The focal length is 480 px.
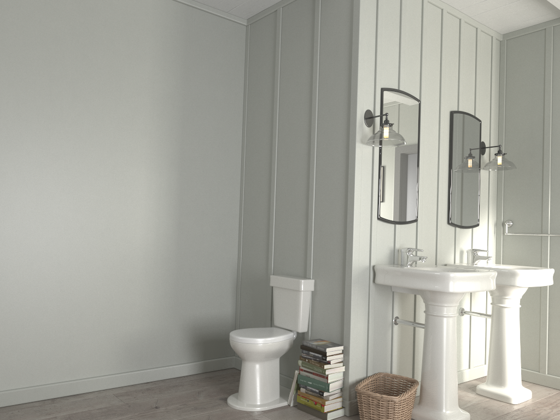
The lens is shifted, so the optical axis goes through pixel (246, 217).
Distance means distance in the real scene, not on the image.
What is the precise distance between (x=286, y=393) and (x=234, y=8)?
2829mm

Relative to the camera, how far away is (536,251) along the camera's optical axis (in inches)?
147

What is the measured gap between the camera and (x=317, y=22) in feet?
10.6

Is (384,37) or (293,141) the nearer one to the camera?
(384,37)

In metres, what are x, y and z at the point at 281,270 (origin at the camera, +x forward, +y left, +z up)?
(3.42, -0.25, -0.38)

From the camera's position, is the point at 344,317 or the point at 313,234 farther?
the point at 313,234

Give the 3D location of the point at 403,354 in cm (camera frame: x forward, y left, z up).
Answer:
(321, -104, -91)

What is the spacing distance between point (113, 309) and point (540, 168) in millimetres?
3351

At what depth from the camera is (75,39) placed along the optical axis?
3.09 meters

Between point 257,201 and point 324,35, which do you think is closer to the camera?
point 324,35

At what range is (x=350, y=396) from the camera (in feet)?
9.46

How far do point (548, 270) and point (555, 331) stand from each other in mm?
664

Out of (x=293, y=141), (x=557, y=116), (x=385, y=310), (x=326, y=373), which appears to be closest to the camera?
(x=326, y=373)

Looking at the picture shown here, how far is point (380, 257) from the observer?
3069mm

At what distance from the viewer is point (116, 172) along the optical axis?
10.7ft

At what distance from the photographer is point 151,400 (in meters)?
3.02

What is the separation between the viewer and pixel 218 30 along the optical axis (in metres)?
3.74

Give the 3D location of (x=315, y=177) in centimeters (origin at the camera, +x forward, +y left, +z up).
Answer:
(320, -46, 27)

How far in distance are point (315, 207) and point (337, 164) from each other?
1.06 ft

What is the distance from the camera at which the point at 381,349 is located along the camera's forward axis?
308 cm

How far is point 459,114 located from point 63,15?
284 centimetres

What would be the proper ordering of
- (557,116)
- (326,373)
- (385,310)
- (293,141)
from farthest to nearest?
1. (557,116)
2. (293,141)
3. (385,310)
4. (326,373)

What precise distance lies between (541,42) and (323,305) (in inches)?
108
